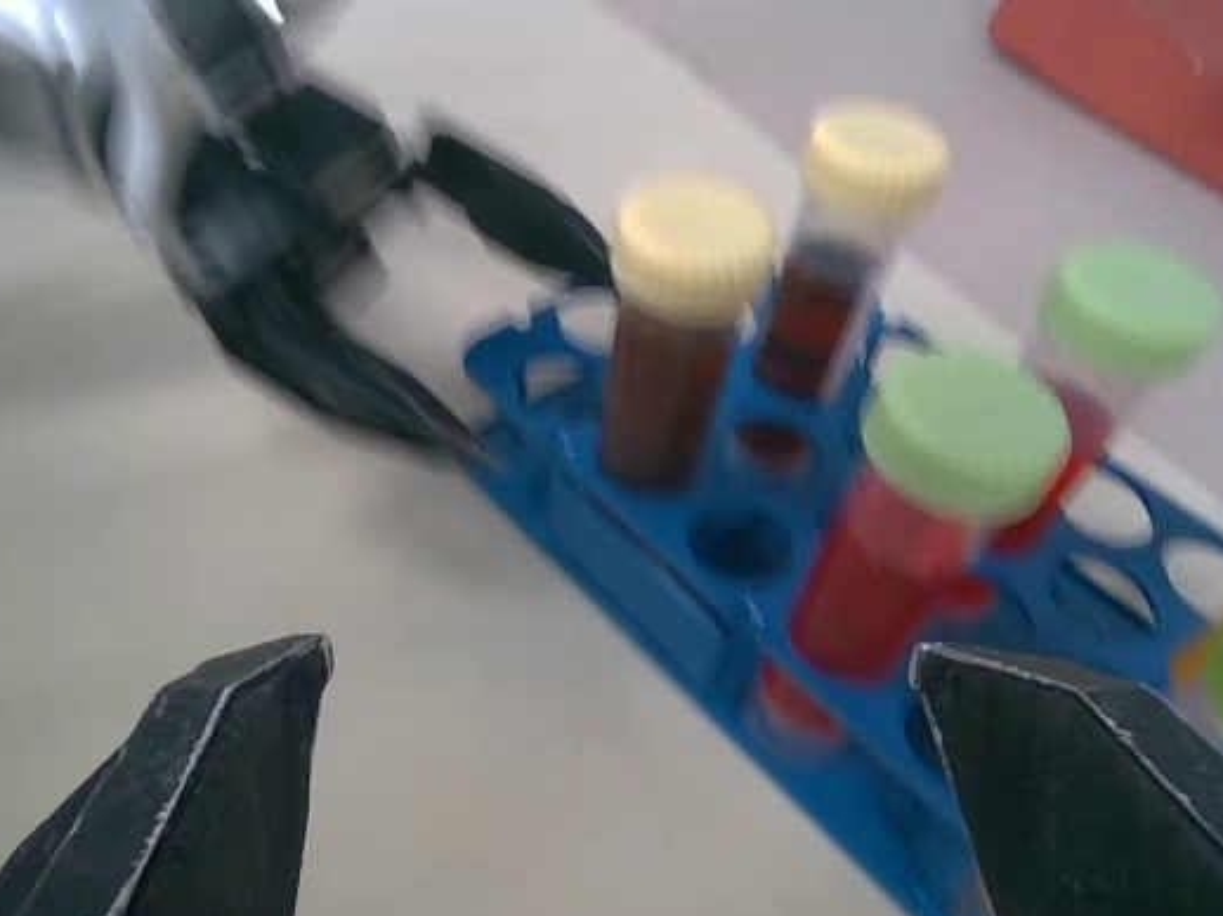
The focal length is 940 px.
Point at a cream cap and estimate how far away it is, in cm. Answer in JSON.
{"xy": [697, 237], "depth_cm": 19.7}
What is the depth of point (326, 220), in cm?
25.3
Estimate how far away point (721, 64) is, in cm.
48.7
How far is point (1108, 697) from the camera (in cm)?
7.6
